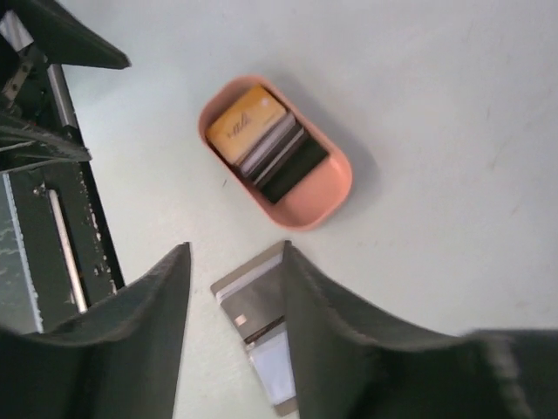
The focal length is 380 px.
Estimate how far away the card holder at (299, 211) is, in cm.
43.8
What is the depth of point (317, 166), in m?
0.43
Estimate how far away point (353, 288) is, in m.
0.40
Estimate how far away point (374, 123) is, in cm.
42.2
